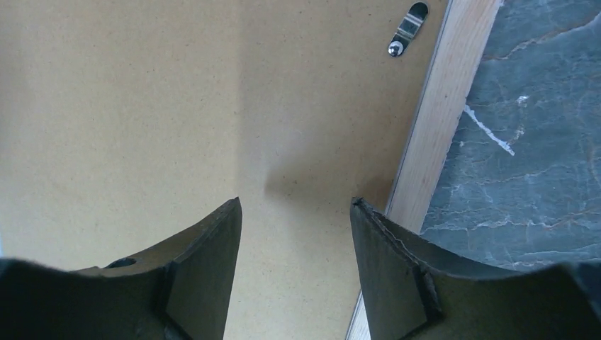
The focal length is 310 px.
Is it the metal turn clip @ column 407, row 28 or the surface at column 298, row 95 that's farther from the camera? surface at column 298, row 95
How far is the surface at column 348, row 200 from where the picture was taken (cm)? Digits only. 16.4
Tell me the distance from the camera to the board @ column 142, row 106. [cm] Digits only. 19.6
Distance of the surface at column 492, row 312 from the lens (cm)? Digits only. 4.7
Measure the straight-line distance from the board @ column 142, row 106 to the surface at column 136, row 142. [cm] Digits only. 2.5
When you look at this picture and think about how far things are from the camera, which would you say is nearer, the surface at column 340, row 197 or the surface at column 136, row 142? surface at column 340, row 197
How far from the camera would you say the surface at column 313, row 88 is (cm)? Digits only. 15.6
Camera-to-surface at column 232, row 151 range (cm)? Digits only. 18.1
